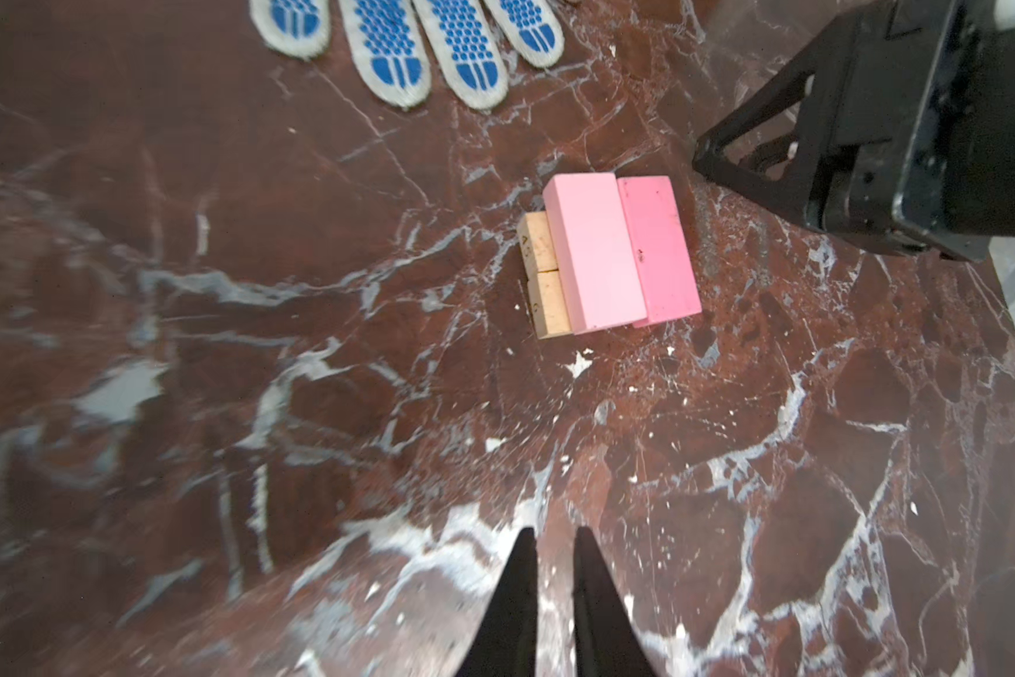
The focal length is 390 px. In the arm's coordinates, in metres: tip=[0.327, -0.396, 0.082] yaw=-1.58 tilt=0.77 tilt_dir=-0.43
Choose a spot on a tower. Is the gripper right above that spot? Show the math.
Tower: at (609, 256)
Where the gripper would land: (486, 500)
Offset right in the image ≈ 0.041 m
Offset up in the image ≈ 0.089 m
Image right, in the arm's axes = (cos(yaw), sin(yaw)) = (cos(-1.58), sin(-1.58)) = (-0.009, -1.000)
Image up, in the arm's axes = (-sin(yaw), cos(yaw)) = (1.000, -0.009)
Move = offset right × image right + offset up × image up = 0.041 × (-0.009, -1.000) + 0.089 × (1.000, -0.009) = (0.089, -0.042) m
New position = tip + move = (0.327, -0.396) + (0.089, -0.042) = (0.416, -0.438) m
Length of the move = √(0.089² + (-0.042)²) = 0.098 m
Lined up (within 0.02 m)? 0.098 ≥ 0.02, so no
